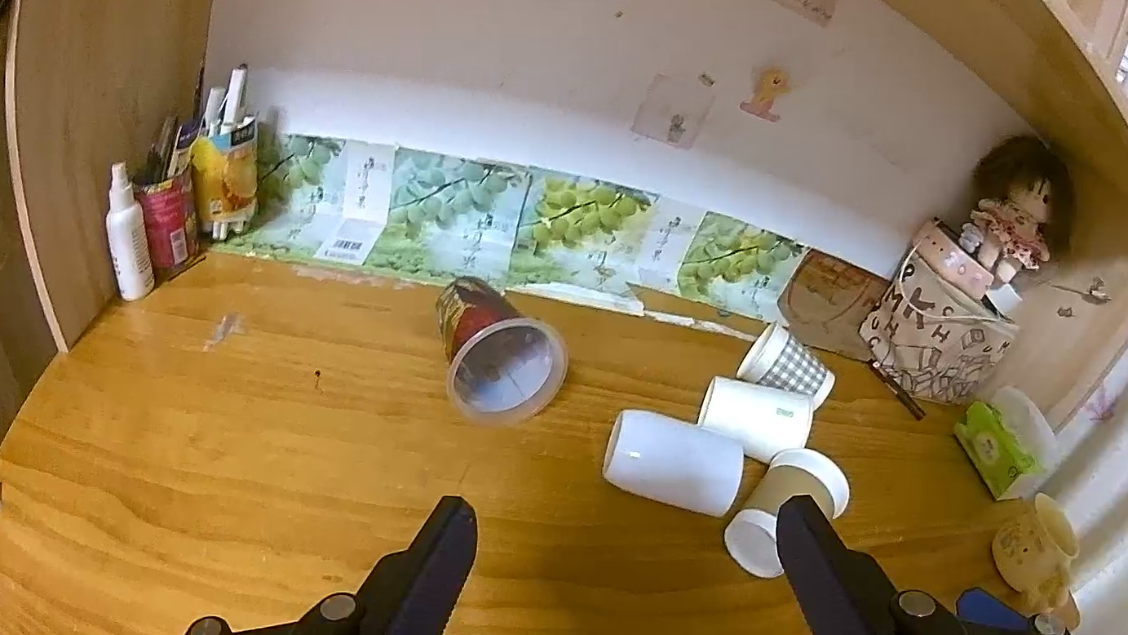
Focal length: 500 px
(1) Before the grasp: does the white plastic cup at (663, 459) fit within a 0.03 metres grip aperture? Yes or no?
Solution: no
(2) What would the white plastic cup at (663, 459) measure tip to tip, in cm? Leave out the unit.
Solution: 9.5
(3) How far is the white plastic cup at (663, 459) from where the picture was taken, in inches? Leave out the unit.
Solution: 13.0
